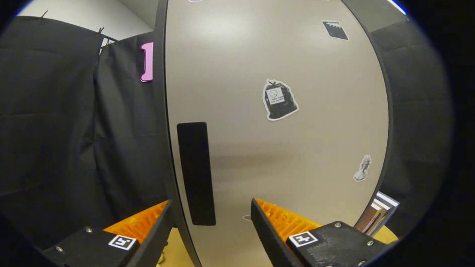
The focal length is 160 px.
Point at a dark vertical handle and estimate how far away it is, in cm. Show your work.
Location: (190, 131)
Endpoints: (183, 175), (211, 172)
Size in pixels = sqrt((211 - 183)^2 + (175 - 172)^2) = 28 px
Physical size ≈ 3.2 cm
Depth = focal length * physical size / size in pixels = 160 * 3.2 / 28 = 18.3 cm
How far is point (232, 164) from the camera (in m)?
0.177
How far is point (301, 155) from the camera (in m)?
0.173
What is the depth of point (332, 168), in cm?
17.4
